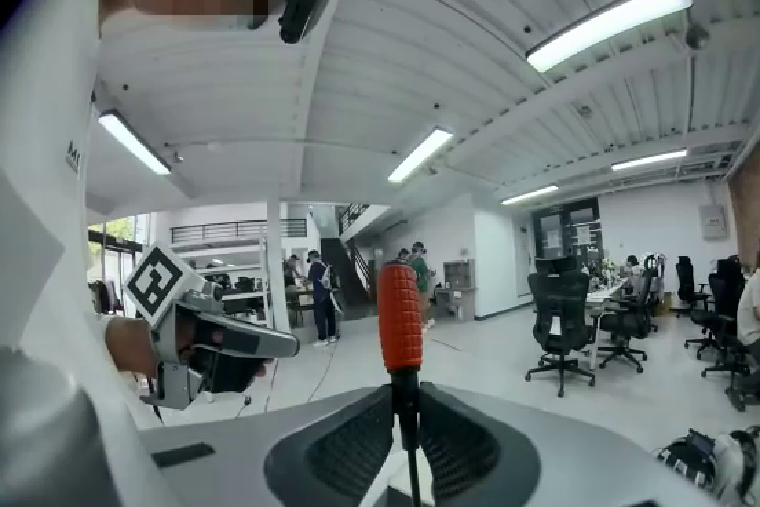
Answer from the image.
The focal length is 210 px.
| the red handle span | 2 inches. |
